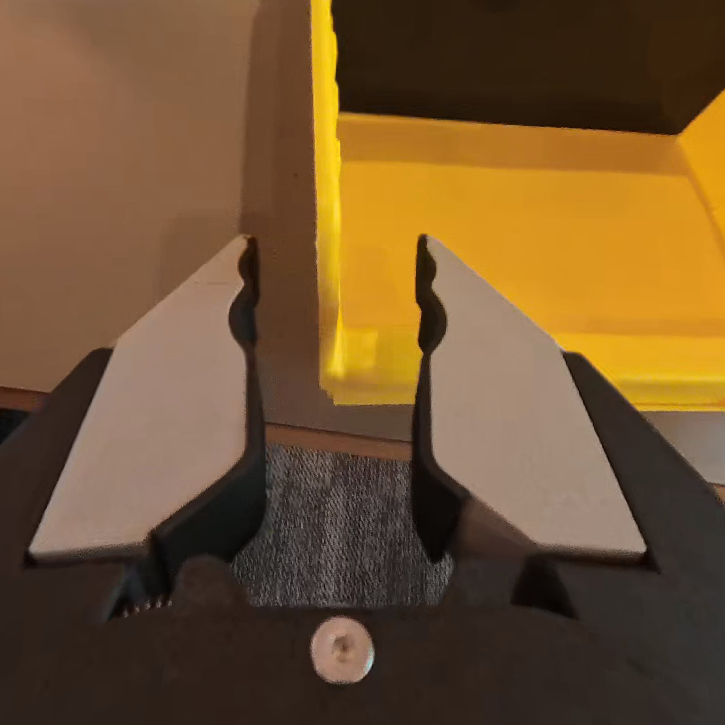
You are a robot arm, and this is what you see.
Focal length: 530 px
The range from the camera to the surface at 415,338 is 15.2 cm.
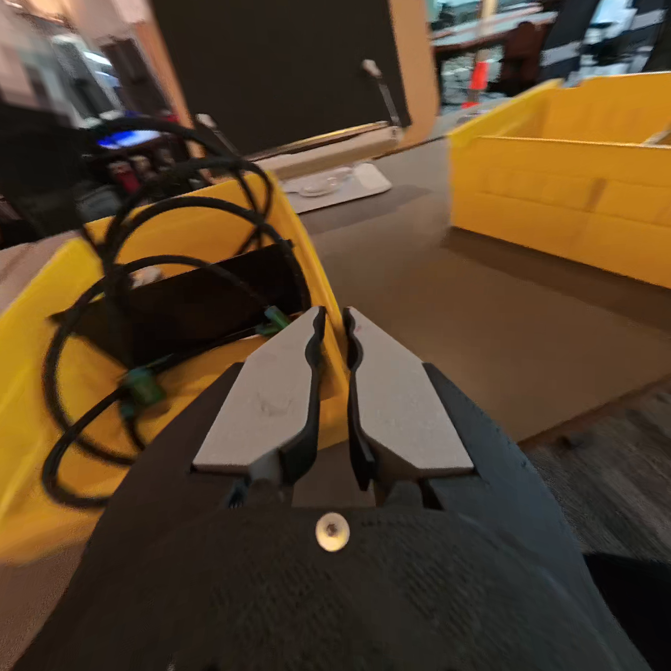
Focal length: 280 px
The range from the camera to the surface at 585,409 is 18.0 cm.
